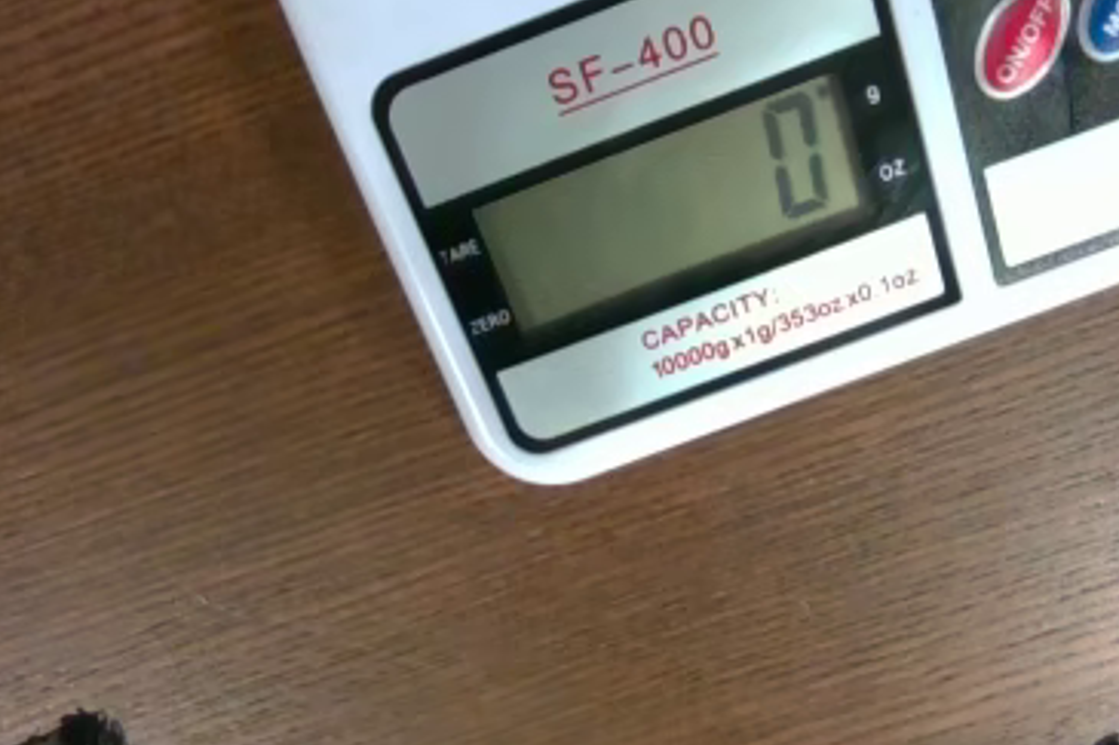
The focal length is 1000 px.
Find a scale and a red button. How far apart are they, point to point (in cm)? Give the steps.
Scale: at (774, 130), depth ≈ 13.6 cm
Red button: at (1025, 32), depth ≈ 13.3 cm
Gap in the image plane ≈ 3.6 cm
Depth gap = 13.6 - 13.3 = 0.3 cm
Distance = sqrt(gap in the image plane^2 + depth gap^2) = sqrt(3.6^2 + 0.3^2) = 3.6 cm
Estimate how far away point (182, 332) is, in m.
0.16
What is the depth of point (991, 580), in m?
0.17
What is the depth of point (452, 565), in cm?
17.0
